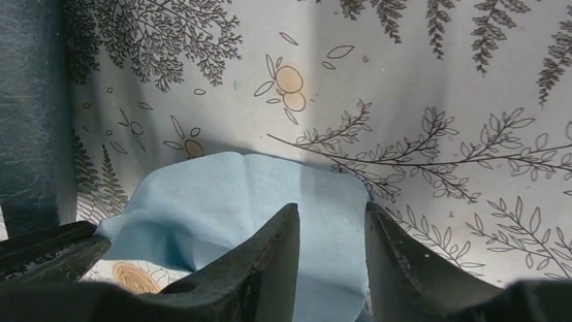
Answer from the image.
Prompt: How big is the sideways gap from the hand to the light blue cloth at (193, 208), and which way?
Response: left: 0.061 meters

Prompt: So how far away from us is the light blue cloth at (193, 208) in this picture?
Response: 0.179 meters

